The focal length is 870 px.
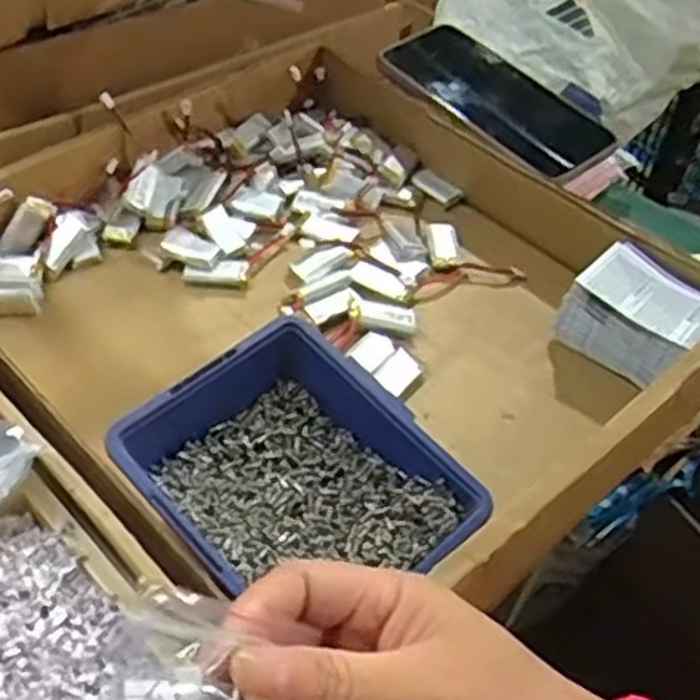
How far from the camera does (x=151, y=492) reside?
374mm

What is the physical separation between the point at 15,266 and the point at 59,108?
0.438ft

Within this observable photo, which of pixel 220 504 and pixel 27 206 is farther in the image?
pixel 27 206

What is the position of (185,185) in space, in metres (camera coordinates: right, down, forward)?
(-0.113, -0.112, 0.587)

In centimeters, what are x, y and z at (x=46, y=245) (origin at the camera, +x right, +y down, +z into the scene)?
(-19.0, -6.5, 53.1)

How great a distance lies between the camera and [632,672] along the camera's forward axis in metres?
1.073

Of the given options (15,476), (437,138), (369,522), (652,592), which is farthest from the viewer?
(652,592)

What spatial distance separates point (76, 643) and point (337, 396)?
0.168 m

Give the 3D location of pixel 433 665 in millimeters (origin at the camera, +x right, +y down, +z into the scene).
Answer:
(23, 89, 247)

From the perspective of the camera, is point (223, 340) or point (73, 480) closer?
point (73, 480)

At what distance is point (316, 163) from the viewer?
61.2 cm

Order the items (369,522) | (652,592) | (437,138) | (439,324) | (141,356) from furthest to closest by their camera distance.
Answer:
1. (652,592)
2. (437,138)
3. (439,324)
4. (141,356)
5. (369,522)

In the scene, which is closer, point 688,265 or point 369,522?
point 369,522

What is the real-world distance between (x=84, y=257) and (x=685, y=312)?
35.8cm

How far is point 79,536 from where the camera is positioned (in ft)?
1.278

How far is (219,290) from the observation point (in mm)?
540

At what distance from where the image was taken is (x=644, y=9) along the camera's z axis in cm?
125.5

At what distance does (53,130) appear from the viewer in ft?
1.847

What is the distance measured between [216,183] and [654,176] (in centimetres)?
130.0

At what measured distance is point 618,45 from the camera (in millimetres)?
1264

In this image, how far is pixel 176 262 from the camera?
549mm

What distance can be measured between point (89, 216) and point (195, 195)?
2.86 inches

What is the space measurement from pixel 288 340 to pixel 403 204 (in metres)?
0.210
